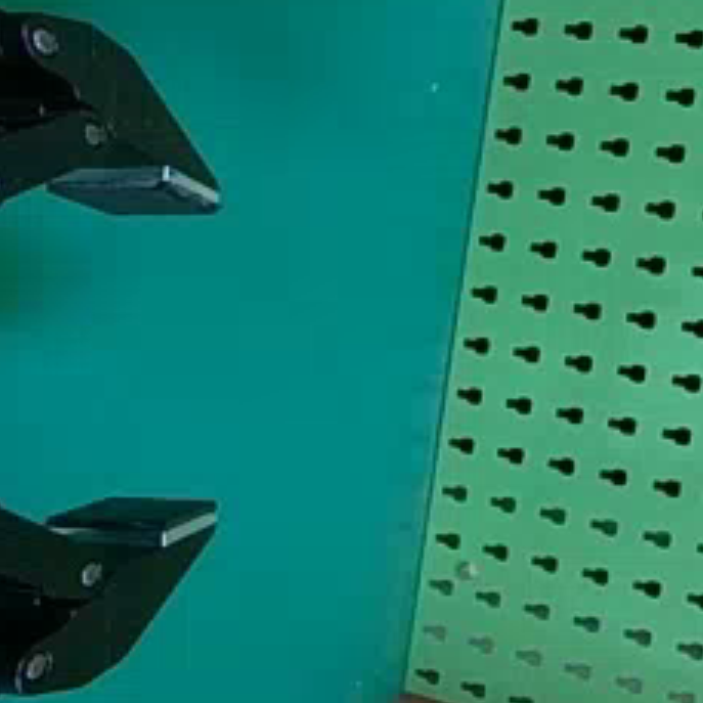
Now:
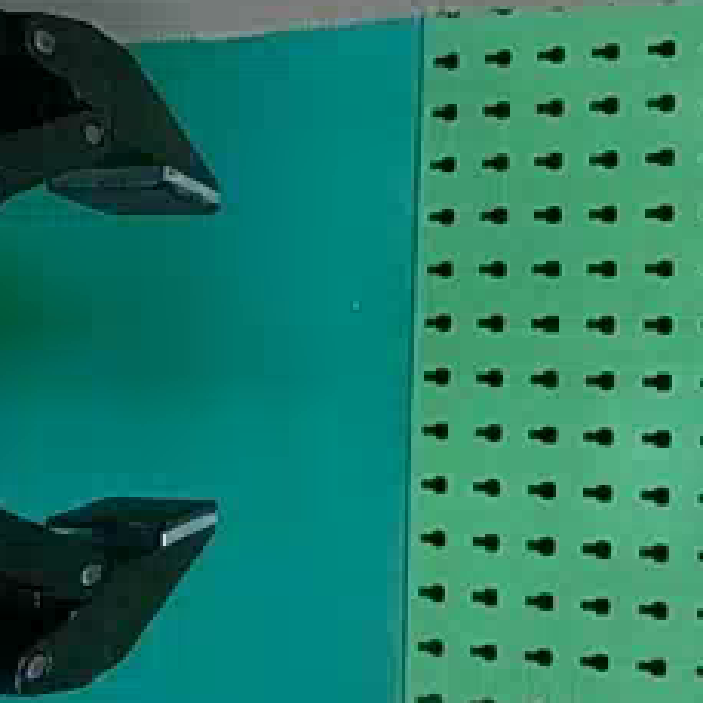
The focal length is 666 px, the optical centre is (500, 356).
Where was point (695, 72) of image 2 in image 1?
out of view
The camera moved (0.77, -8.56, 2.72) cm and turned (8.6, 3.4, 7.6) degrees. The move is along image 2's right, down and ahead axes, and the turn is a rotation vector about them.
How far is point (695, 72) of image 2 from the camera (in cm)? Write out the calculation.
Same point in image 1: out of view, so can't triangulate
Estimated depth: about 63.7 cm
